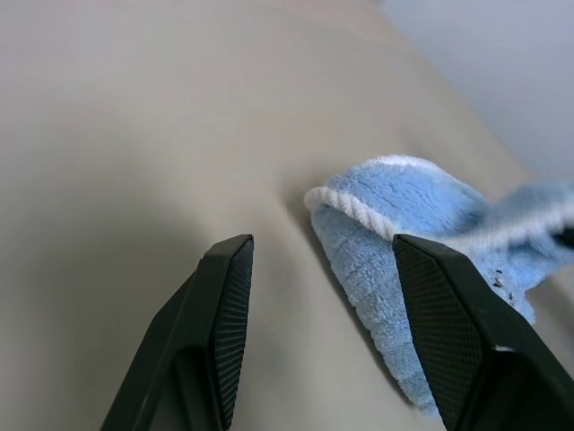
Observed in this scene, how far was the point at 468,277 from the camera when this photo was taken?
7.1cm

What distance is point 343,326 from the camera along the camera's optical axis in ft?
0.582

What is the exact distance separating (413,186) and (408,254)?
90 millimetres

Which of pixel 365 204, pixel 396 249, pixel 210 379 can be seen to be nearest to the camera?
pixel 210 379

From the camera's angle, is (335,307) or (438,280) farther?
(335,307)

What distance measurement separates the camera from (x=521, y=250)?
17.4cm

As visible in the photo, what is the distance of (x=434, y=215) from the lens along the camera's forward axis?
0.563ft

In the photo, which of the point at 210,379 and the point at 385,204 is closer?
the point at 210,379

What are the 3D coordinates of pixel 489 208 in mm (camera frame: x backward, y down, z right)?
(-186, -4, 107)

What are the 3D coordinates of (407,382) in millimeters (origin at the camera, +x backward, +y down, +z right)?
(-153, 72, 53)

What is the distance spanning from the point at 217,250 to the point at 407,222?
106 mm

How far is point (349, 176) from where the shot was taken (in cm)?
17.4

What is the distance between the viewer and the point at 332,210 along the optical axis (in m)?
0.170

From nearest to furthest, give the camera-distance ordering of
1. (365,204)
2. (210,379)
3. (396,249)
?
(210,379), (396,249), (365,204)

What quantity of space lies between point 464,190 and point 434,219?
0.034m

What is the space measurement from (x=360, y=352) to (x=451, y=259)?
0.373ft

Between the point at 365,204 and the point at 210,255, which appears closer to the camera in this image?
the point at 210,255

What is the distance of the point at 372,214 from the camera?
151 millimetres

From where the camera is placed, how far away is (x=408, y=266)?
3.64 inches

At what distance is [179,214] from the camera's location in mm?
164

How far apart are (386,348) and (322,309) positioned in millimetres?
35

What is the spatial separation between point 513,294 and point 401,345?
0.068m

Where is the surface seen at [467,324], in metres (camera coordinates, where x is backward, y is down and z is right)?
(-0.063, 0.019, 0.032)
